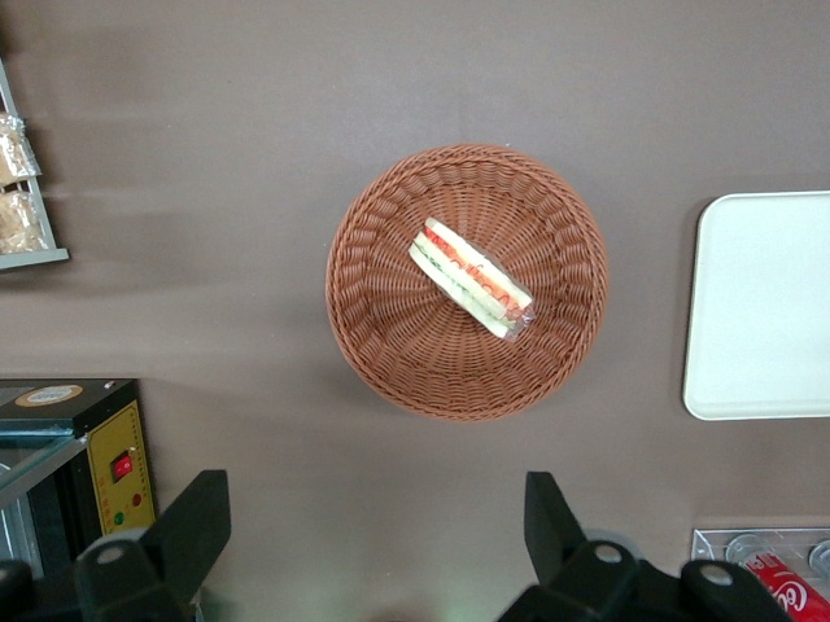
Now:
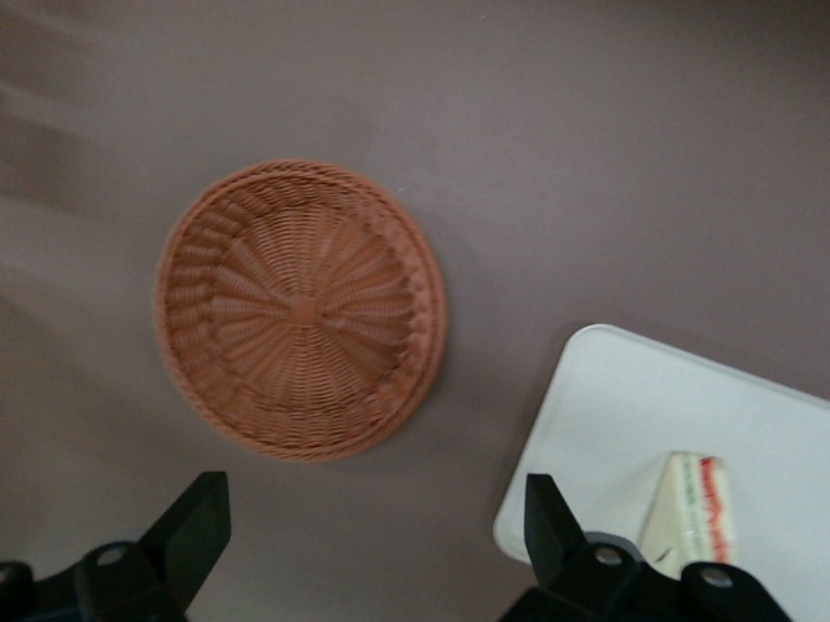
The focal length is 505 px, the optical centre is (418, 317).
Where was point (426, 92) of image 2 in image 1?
[500, 45]
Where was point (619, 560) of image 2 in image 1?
on the gripper
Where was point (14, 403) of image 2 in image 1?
[221, 470]
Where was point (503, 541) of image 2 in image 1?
[694, 410]
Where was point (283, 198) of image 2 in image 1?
[409, 194]
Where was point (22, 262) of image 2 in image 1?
[178, 345]
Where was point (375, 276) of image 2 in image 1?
[514, 230]
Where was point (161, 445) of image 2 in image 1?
[367, 453]
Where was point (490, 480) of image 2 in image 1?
[666, 365]
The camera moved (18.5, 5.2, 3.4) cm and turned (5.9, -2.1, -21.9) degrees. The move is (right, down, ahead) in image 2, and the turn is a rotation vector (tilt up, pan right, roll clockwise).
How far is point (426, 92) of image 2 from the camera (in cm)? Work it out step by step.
In image 1: (500, 45)
Lens distortion: small
Corrected for the turn = (500, 45) rotated by (-5.9, 2.1, 21.9) degrees = (598, 156)
Disparity in x = 598 - 426 = 172 px
Pixels from centre = 598 - 418 = 180 px
Depth = (focal length · move right - pixels from centre · move ahead) / disparity = (505 · 18.5 - 180 · 3.4) / 172 = (9342.5 - 612) / 172 = 8730.5 / 172 = 50.8 cm
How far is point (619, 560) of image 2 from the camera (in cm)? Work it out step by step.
In image 1: it moves with the camera, so can't triangulate
Estimated depth ≈ 10.1 cm
